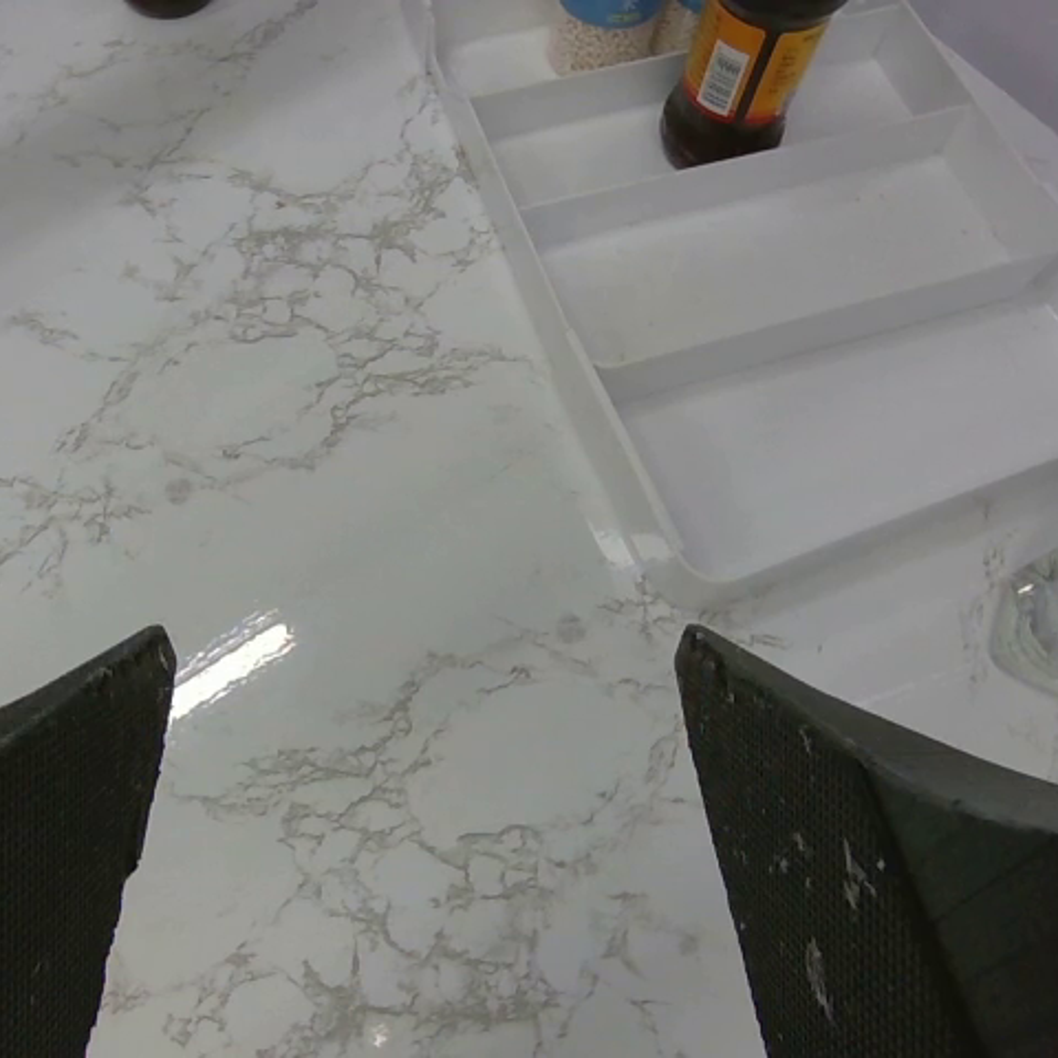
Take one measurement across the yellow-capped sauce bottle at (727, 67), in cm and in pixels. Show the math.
Real span ≈ 5.6 cm
Edge pixels: (691, 50), (793, 98)
Span in the image = sqrt((793 - 691)^2 + (98 - 50)^2) = 113 px
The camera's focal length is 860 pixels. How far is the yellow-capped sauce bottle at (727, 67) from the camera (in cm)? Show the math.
Distance = focal length * real span / span in the image = 860 * 5.6 / 113 = 42.6 cm
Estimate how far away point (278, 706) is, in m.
0.372
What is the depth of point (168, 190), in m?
0.478
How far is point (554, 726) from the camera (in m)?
0.370
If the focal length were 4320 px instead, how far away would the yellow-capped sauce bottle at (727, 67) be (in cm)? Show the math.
Distance = focal length * real span / span in the image = 4320 * 5.6 / 113 = 214.1 cm
